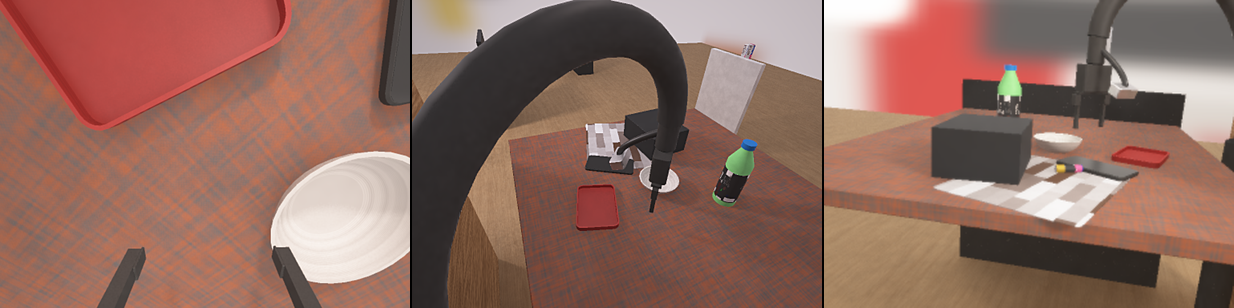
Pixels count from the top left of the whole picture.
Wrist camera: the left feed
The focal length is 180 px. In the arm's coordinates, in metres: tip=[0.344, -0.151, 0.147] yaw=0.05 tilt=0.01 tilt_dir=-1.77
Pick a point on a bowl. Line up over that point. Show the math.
Bowl: pixel (354, 214)
Where the gripper would land: (209, 207)
Offset right in the picture ≈ 0.123 m
Offset up in the picture ≈ -0.007 m
Picture right, in the arm's axes = (cos(yaw), sin(yaw)) = (cos(0.05), sin(0.05)) = (0.999, 0.050)
Picture up, in the arm's axes = (-sin(yaw), cos(yaw)) = (-0.050, 0.999)
Move = offset right × picture right + offset up × picture up = 0.123 × (0.999, 0.050) + (-0.007) × (-0.050, 0.999) = (0.123, -0.001) m
New position = tip + move = (0.344, -0.151) + (0.123, -0.001) = (0.467, -0.152) m
Distance to move = √(0.123² + (-0.001)²) = 0.123 m
Lined up already (within 0.02 m)? 0.123 ≥ 0.02, so no
